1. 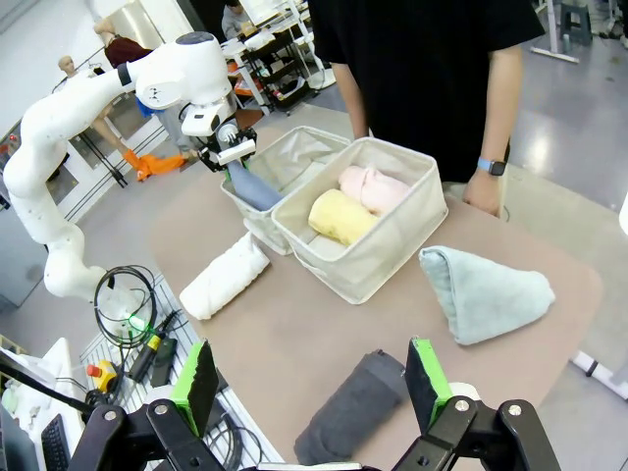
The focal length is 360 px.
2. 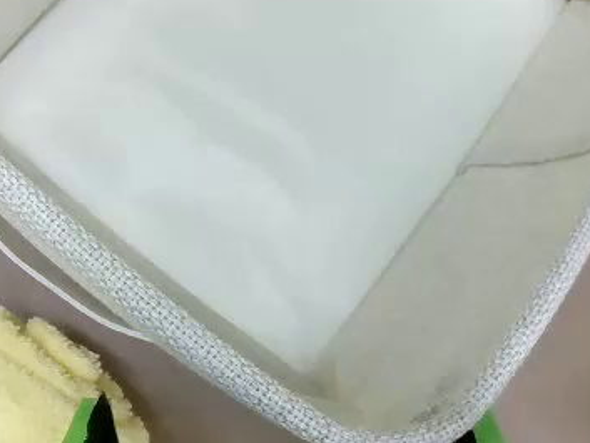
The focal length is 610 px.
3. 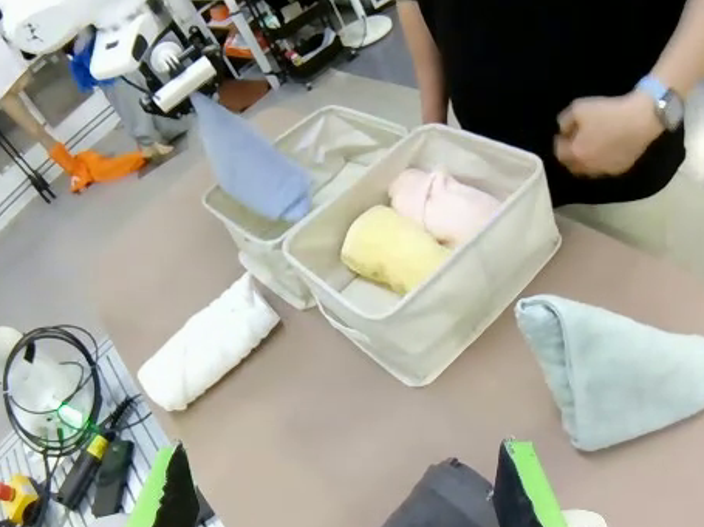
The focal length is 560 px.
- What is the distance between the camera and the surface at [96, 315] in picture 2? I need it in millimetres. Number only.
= 239
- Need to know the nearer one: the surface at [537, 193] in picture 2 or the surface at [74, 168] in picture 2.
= surface at [537, 193] in picture 2
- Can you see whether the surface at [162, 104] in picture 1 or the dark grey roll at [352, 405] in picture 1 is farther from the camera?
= surface at [162, 104] in picture 1
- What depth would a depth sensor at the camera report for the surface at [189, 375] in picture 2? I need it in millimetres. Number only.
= 242
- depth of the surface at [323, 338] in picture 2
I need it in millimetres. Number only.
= 253
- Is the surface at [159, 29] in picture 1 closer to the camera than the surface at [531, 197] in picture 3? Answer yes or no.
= No.
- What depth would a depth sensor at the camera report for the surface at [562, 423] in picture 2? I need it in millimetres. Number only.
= 266
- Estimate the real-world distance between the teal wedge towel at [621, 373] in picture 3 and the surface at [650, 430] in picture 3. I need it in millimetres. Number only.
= 105
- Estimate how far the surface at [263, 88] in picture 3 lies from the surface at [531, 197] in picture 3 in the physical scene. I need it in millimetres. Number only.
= 3120
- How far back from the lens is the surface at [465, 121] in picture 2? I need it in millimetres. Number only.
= 283
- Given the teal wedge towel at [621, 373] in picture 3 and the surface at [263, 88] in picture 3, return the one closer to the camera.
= teal wedge towel at [621, 373] in picture 3
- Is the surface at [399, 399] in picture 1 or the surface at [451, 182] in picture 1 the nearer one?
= surface at [399, 399] in picture 1
